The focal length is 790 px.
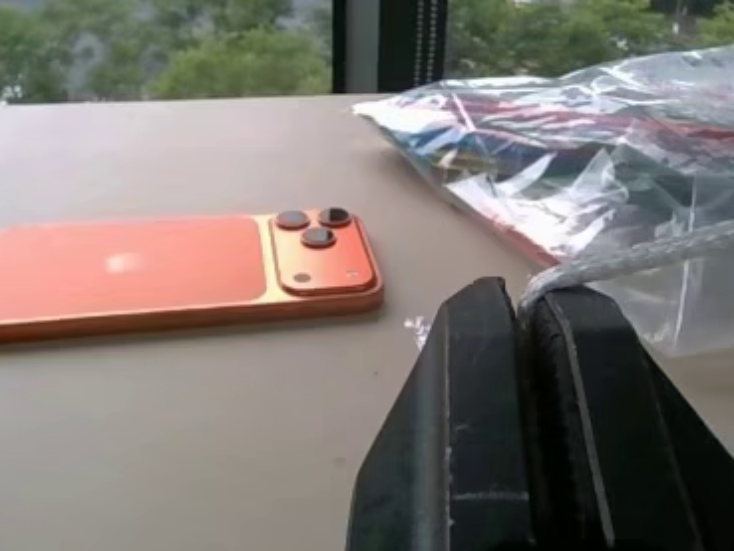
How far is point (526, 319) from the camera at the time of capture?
0.089m

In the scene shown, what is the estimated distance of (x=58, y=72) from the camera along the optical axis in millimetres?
1232

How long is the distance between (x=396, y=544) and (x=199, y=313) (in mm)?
267

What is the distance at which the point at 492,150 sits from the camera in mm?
405

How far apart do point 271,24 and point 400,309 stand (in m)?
0.999

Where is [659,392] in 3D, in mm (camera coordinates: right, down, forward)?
(27, 11, 70)

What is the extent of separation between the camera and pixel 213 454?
10.21 inches

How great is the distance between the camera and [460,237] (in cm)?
39.5

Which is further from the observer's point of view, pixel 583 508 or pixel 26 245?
pixel 26 245

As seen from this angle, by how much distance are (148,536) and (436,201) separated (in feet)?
0.831

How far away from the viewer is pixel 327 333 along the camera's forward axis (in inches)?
12.71

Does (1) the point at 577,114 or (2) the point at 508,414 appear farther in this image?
(1) the point at 577,114

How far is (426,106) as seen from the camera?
0.455m

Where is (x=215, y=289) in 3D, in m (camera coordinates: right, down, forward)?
(-0.061, 0.006, 0.329)

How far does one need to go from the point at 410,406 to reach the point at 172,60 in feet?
4.138

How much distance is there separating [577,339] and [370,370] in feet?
0.756

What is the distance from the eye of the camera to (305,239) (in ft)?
1.178

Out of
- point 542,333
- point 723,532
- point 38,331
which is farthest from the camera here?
point 38,331

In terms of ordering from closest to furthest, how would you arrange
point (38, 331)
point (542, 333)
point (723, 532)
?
point (723, 532)
point (542, 333)
point (38, 331)

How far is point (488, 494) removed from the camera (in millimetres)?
61

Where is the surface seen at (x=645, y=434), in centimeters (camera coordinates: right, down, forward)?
(2.4, 1.4, 6.5)
